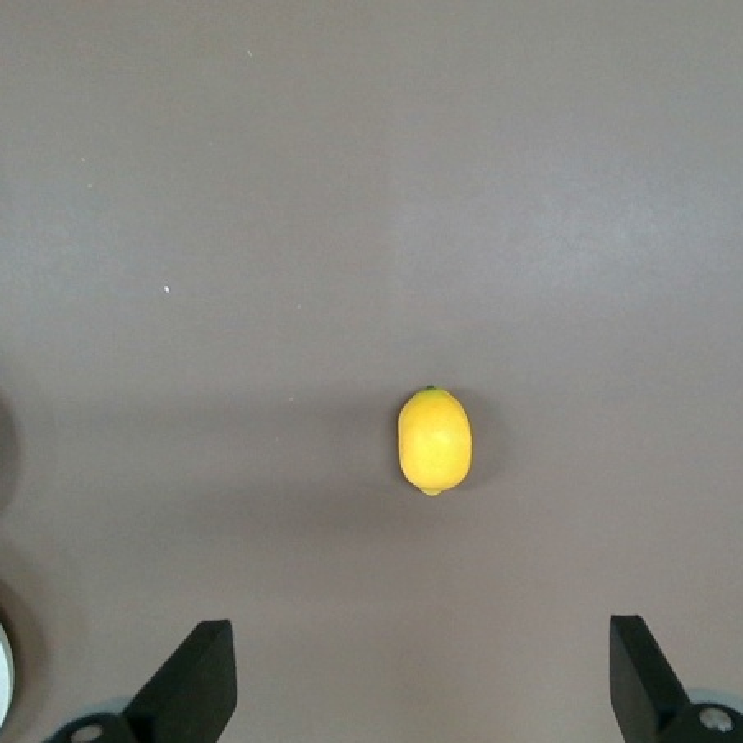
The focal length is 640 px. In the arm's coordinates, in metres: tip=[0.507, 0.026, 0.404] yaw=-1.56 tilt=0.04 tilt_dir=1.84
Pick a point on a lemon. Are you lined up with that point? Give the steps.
Lemon: at (433, 419)
Going straight down, the gripper lands at: (465, 412)
Gap right in the image ≈ -0.026 m
Gap up in the image ≈ -0.003 m
Image right, in the arm's axes = (cos(yaw), sin(yaw)) = (cos(-1.56), sin(-1.56)) = (0.011, -1.000)
Image up, in the arm's axes = (-sin(yaw), cos(yaw)) = (1.000, 0.011)
Move = gap right × image right + gap up × image up = -0.026 × (0.011, -1.000) + (-0.003) × (1.000, 0.011) = (-0.003, 0.026) m
Goal = tip + move = (0.507, 0.026) + (-0.003, 0.026) = (0.504, 0.052) m
Length of the move = √((-0.003)² + 0.026²) = 0.026 m
Lined up (within 0.02 m)? 0.026 ≥ 0.02, so no
